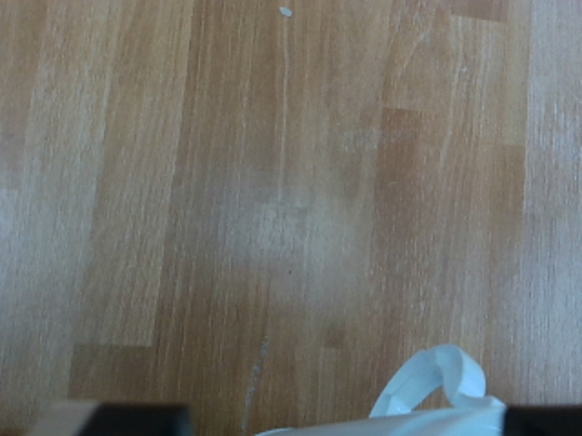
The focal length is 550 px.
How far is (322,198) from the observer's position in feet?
0.738

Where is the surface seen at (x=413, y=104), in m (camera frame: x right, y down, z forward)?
(0.048, -0.048, 0.236)

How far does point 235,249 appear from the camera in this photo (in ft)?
0.710

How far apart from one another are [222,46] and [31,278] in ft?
0.374

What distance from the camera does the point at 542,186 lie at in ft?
0.797

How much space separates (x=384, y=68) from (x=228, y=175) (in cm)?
8.1

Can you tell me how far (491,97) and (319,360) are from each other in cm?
13.5

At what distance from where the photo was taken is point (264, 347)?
21.5 centimetres

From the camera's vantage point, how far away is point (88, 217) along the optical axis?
0.682ft

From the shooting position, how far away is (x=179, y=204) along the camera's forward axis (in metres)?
0.214

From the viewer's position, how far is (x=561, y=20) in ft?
0.830

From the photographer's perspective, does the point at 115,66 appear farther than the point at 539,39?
No

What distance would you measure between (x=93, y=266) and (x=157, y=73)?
0.078 m

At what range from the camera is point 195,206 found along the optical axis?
21.5 cm

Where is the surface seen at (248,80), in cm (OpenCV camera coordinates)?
(-2.1, -5.5, 22.4)

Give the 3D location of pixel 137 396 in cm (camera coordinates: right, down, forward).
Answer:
(-6.0, 6.6, 20.4)

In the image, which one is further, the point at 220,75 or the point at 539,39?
the point at 539,39

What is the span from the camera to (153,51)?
0.716 ft

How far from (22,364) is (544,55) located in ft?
0.811

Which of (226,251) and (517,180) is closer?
(226,251)

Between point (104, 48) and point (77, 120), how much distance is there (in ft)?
0.099
